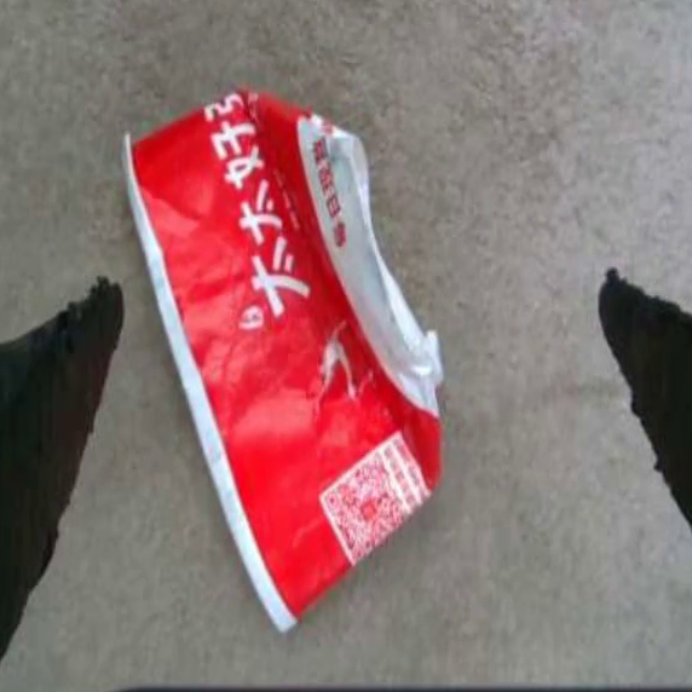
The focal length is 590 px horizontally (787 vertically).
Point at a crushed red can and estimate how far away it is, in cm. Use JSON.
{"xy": [306, 361], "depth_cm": 23.1}
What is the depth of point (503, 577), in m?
0.234
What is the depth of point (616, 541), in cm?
24.5
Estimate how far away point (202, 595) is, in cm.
21.7
